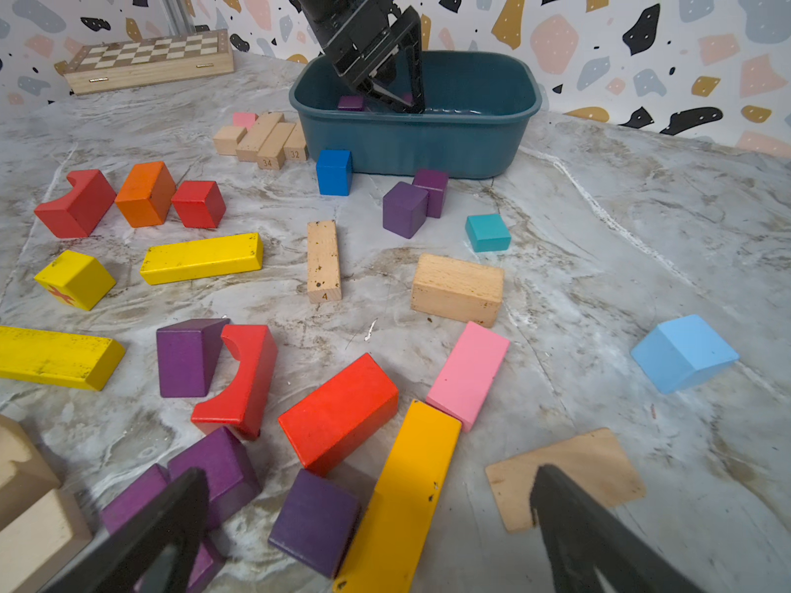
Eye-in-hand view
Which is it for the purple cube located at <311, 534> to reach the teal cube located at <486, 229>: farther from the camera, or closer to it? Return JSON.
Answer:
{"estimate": "farther"}
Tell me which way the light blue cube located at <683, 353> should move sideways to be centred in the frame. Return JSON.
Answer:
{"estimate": "left"}
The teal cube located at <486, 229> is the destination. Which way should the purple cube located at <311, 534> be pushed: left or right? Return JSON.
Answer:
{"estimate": "right"}
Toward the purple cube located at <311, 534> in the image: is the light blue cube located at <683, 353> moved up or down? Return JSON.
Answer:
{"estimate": "down"}
